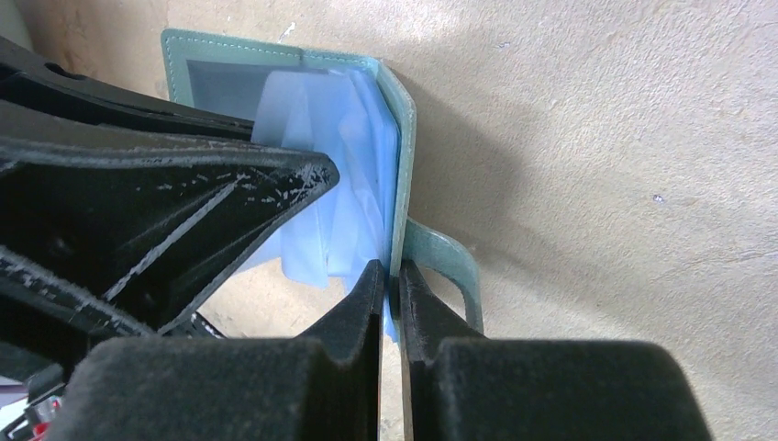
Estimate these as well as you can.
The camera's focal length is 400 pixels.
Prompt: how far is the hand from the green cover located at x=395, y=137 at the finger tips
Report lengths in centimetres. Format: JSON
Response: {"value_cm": 5.3}

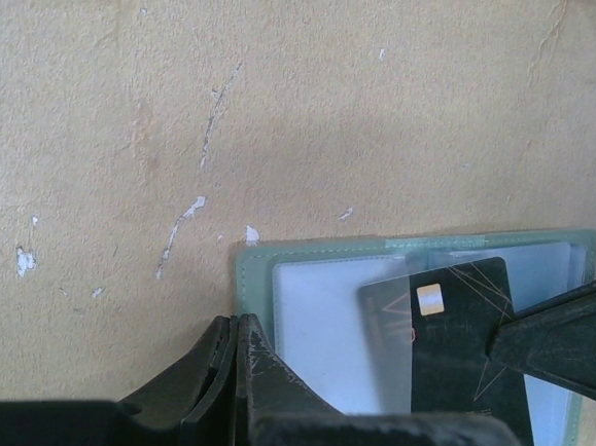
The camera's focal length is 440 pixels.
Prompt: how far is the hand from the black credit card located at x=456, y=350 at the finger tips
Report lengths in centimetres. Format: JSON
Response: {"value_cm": 8.3}

